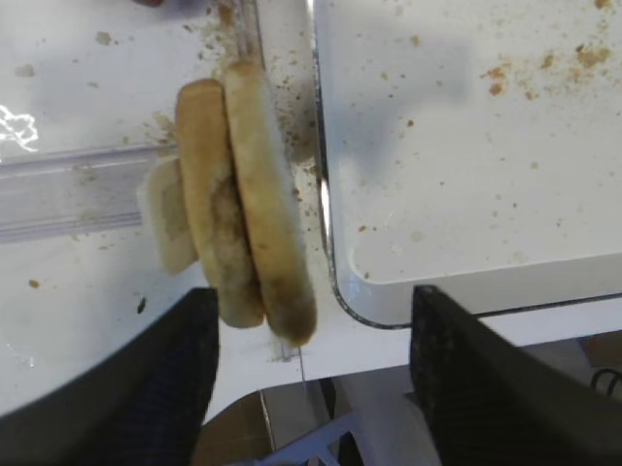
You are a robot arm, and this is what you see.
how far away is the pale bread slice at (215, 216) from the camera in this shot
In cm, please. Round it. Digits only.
13
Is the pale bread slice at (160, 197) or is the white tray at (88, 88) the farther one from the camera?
white tray
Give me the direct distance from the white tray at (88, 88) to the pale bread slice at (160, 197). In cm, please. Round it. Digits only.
8
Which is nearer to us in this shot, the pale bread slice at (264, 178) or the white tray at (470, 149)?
pale bread slice
